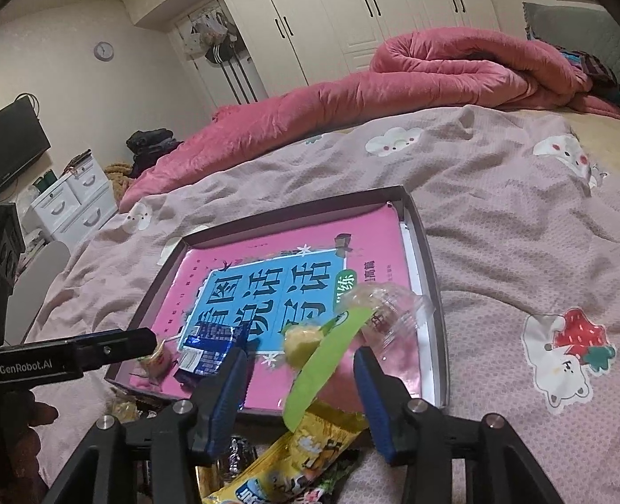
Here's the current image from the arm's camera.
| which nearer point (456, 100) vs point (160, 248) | point (160, 248) |
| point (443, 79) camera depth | 0.529 meters |
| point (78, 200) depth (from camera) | 1.121 meters |
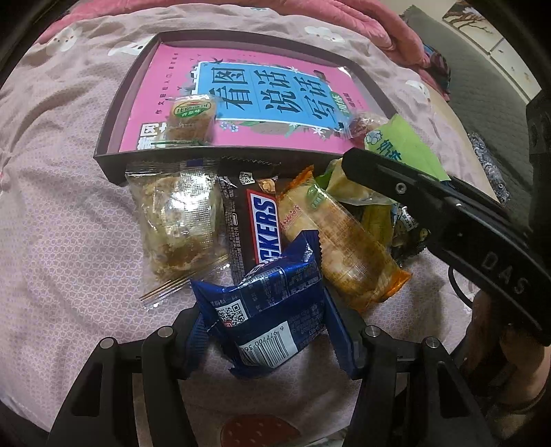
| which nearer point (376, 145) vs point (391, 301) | point (376, 145) |
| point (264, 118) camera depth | 0.166 meters |
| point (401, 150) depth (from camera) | 0.101 meters |
